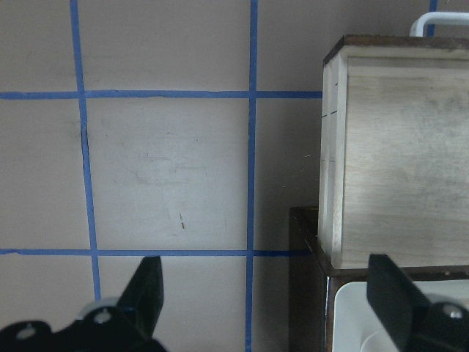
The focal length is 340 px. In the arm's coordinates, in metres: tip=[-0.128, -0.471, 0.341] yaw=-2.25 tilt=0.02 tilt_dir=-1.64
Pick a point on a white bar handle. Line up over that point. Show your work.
White bar handle: pixel (458, 18)
Spot straight below the gripper: (248, 156)
Gap right in the picture ≈ 0.206 m
Gap up in the picture ≈ 0.154 m
Picture right, in the arm's axes = (cos(yaw), sin(yaw)) = (cos(-2.25), sin(-2.25)) = (-0.628, -0.778)
Picture up, in the arm's axes = (-sin(yaw), cos(yaw)) = (0.778, -0.628)
Move = gap right · picture right + gap up · picture up = 0.206 · (-0.628, -0.778) + 0.154 · (0.778, -0.628) = (-0.010, -0.257) m
Goal = tip + move = (-0.128, -0.471) + (-0.010, -0.257) = (-0.138, -0.728) m
Length of the move = √((-0.010)² + (-0.257)²) = 0.257 m
Lined up before moving (within 0.02 m)? 0.257 ≥ 0.02, so no
